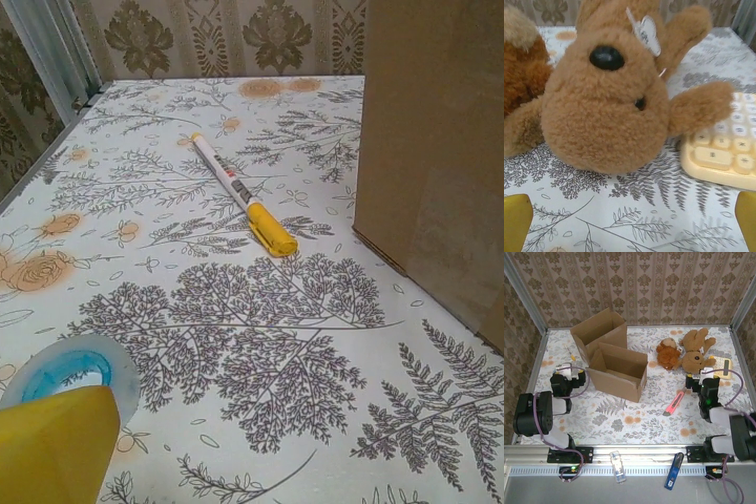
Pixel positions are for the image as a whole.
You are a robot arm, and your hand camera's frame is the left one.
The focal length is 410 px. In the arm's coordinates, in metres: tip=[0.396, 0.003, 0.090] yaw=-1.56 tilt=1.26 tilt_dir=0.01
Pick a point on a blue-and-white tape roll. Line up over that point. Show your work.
Blue-and-white tape roll: at (71, 370)
Where the gripper would land: (324, 499)
Error right in the image ≈ -0.105 m
Error up in the image ≈ 0.046 m
Image right, in the arm's axes = (cos(yaw), sin(yaw)) = (cos(-1.56), sin(-1.56)) = (0.011, -1.000)
Image up, in the arm's axes = (-sin(yaw), cos(yaw)) = (1.000, 0.011)
Move = error right × image right + error up × image up = -0.105 × (0.011, -1.000) + 0.046 × (1.000, 0.011) = (0.045, 0.106) m
Target = tip + move = (0.396, 0.003) + (0.045, 0.106) = (0.441, 0.109) m
Distance to move = √(0.045² + 0.106²) = 0.115 m
Already lined up (within 0.02 m)? 0.115 ≥ 0.02, so no
